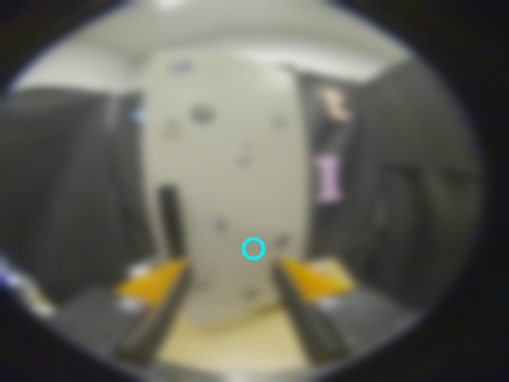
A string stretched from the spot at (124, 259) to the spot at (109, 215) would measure 36.2 centimeters.
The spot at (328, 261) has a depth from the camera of 84.4 centimeters.
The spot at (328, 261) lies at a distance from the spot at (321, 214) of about 32.7 centimeters.
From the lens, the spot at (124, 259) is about 79.2 centimeters away.
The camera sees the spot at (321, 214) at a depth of 96.4 centimeters.
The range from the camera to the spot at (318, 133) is 90.6 centimeters.
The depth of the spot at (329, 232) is 97.4 centimeters.
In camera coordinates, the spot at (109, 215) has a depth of 74.9 centimeters.
